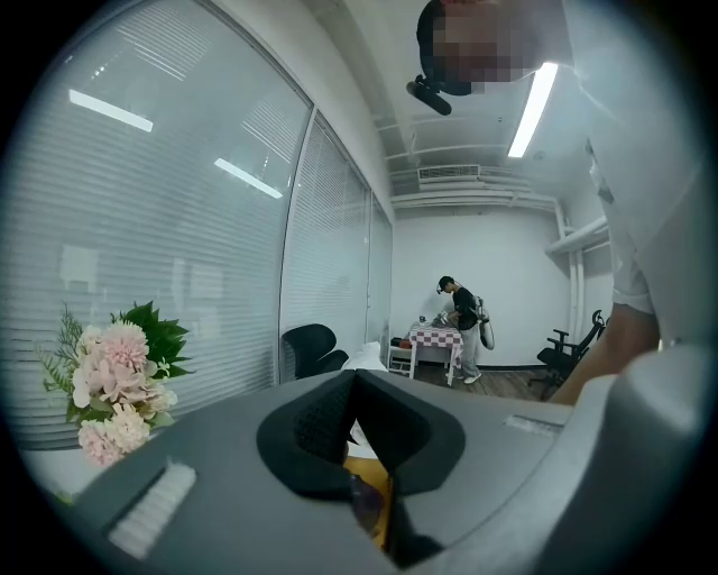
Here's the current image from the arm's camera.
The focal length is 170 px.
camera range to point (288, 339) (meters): 0.6
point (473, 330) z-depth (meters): 2.0
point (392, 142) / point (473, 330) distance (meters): 3.0
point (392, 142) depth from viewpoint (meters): 2.1
